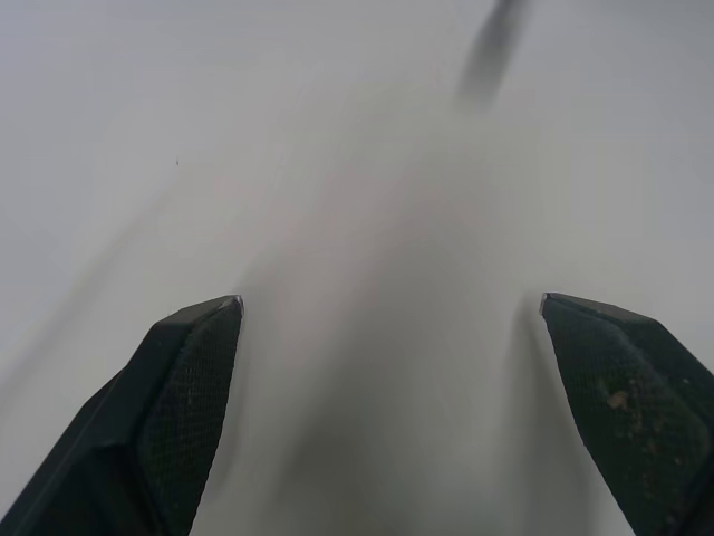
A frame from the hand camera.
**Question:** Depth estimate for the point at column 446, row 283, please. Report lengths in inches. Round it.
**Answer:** Roughly 5 in from the viewpoint.

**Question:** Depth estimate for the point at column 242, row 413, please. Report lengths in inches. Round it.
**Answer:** Roughly 4 in from the viewpoint.

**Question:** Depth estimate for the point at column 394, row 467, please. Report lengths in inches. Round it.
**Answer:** Roughly 4 in from the viewpoint.

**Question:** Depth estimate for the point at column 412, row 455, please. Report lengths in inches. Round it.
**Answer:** Roughly 4 in from the viewpoint.

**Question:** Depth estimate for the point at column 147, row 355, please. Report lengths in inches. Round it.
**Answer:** Roughly 3 in from the viewpoint.

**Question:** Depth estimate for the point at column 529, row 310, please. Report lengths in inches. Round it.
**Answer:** Roughly 4 in from the viewpoint.

